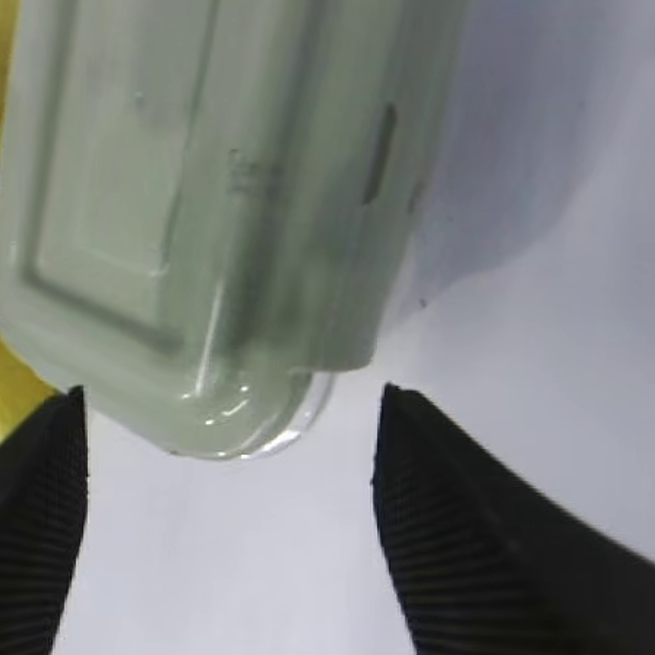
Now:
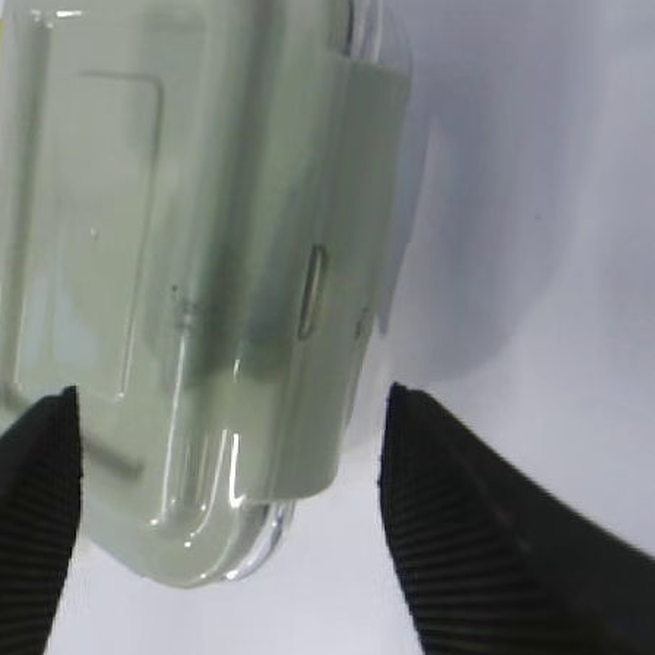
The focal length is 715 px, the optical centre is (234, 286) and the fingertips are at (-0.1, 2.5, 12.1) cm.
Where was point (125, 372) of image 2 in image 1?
[167, 245]
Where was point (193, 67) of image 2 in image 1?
out of view
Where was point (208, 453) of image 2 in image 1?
[257, 323]
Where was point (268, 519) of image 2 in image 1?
[310, 390]
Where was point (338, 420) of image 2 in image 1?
[386, 294]
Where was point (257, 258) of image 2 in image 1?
[325, 118]
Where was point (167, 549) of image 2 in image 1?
[199, 421]
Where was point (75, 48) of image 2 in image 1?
out of view
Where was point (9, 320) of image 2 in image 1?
[35, 196]
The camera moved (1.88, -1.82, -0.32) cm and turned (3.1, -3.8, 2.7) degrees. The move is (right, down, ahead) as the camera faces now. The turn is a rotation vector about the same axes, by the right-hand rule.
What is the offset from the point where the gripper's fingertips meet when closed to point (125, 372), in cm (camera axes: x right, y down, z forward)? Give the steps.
Same point in image 1: (167, 245)
Lens distortion: small
Corrected for the turn = (167, 245) rotated by (-3.1, 3.8, -2.7) degrees = (214, 286)
Parallax in x = 214 - 125 = 89 px
Pixels from centre = 214 - 234 = -20 px
Depth = (focal length * move right - pixels from centre * move ahead) / parallax = (715 * 1.88 - (-20) * (-0.32)) / 89 = (1344.2 - 6.4) / 89 = 1337.8 / 89 = 15.0 cm
Right of the camera = (x - centre x) * depth / focal length = (125 - 234) * 15.0 / 715 = -2.3 cm
Down from the camera = (y - centre y) * depth / focal length = (372 - 286) * 15.0 / 715 = 1.8 cm
From the fingertips = (right, down, depth) - fingertips = (-2.3, 1.8, 15.0) - (-0.1, 2.5, 12.1) = (-2.2, -0.7, 2.9) cm
Would closing now pinch that exact spot? no
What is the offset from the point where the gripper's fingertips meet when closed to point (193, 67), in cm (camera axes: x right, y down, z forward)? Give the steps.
Same point in image 1: out of view, so can't triangulate
Depth by eye: about 13.4 cm
Right of the camera = (x - centre x) * depth / focal length = (193 - 234) * 13.4 / 715 = -0.8 cm
Down from the camera = (y - centre y) * depth / focal length = (67 - 286) * 13.4 / 715 = -4.1 cm
From the fingertips = (right, down, depth) - fingertips = (-0.8, -4.1, 13.4) - (-0.1, 2.5, 12.1) = (-0.7, -6.6, 1.3) cm
Would closing now pinch that exact spot? no
